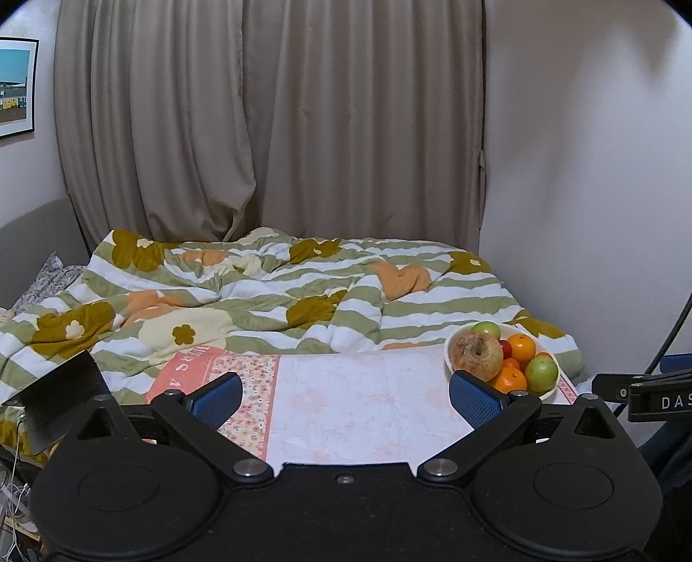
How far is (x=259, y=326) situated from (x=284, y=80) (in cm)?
104.8

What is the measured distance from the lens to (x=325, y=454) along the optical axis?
0.360m

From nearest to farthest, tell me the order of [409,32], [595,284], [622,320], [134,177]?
[622,320] → [595,284] → [409,32] → [134,177]

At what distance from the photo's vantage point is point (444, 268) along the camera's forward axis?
3.927ft

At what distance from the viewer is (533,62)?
0.815 meters

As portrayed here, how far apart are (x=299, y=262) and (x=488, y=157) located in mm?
994

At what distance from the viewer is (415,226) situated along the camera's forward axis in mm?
1620

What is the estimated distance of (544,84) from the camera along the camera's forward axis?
809mm

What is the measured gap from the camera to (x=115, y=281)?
0.963 m

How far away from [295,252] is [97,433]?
4.125 feet

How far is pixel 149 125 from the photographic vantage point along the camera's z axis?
3.580ft

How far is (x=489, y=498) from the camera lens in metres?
0.049

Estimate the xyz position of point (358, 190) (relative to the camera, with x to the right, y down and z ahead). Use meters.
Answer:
(0.058, -0.529, 1.478)

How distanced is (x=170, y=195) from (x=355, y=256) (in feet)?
2.966

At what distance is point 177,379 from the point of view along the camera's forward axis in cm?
44.1

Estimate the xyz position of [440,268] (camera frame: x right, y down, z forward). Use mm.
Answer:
(356, -125, 1186)

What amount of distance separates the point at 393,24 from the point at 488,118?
0.621 metres

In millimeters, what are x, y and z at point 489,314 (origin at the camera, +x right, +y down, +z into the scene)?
(448, 41, 945)

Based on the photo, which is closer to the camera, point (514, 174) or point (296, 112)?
point (514, 174)

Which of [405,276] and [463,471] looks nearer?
[463,471]

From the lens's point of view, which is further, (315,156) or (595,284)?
(315,156)

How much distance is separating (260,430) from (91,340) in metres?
0.798

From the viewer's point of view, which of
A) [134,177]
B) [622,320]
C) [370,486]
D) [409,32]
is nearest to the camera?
[370,486]
